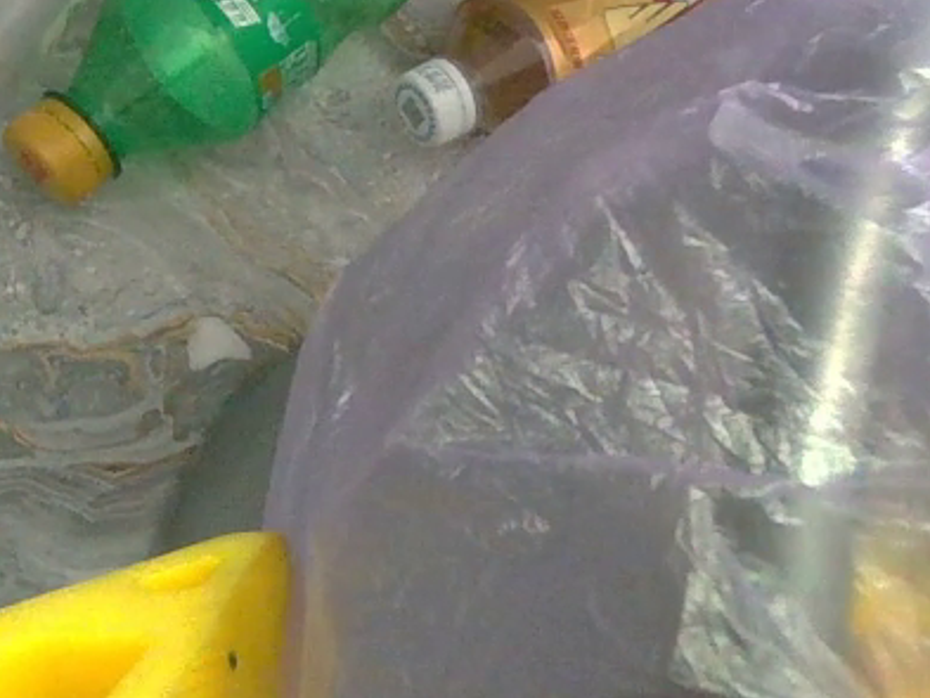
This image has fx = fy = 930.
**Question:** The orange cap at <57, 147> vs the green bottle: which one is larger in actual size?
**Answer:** green bottle

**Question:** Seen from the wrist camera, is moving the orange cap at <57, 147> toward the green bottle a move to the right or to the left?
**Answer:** right

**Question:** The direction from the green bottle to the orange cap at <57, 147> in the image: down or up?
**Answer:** down

